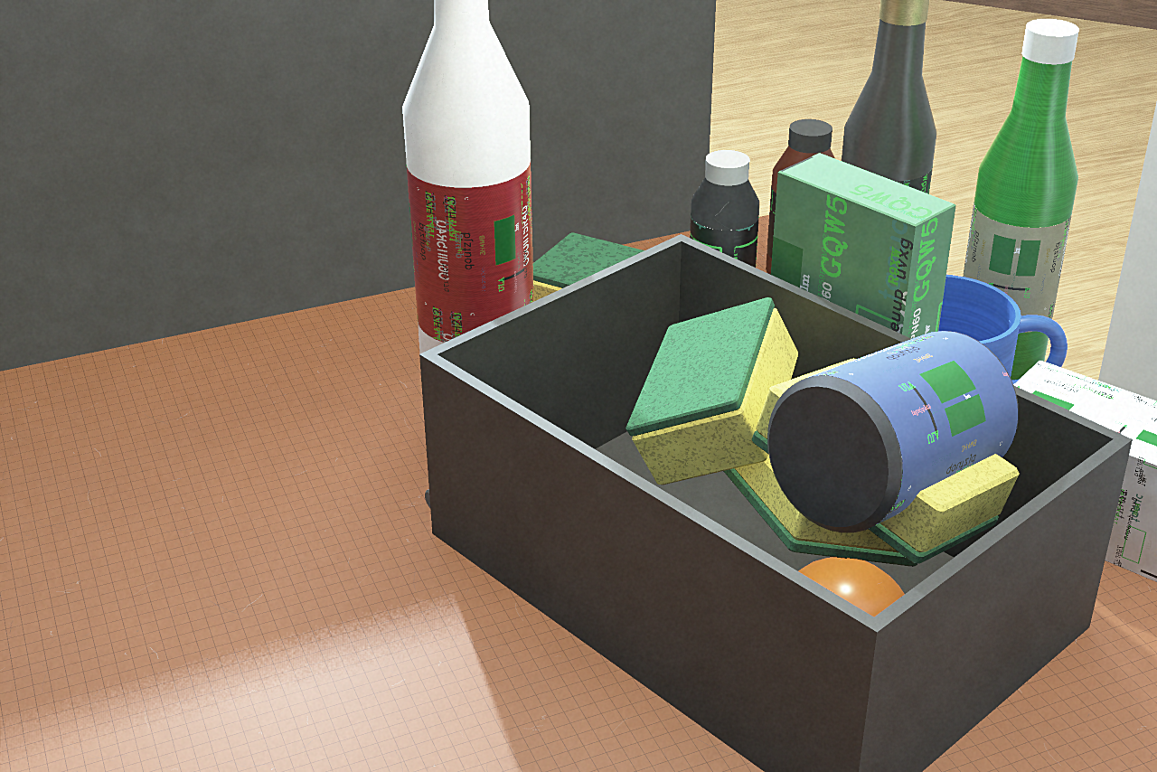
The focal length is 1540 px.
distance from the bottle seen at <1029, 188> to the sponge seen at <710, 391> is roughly 28.5 cm
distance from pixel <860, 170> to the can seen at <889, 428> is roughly 23.7 cm
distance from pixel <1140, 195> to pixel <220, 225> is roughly 81.2 cm
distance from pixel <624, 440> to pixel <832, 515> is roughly 26.2 cm
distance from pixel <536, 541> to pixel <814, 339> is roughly 20.1 cm
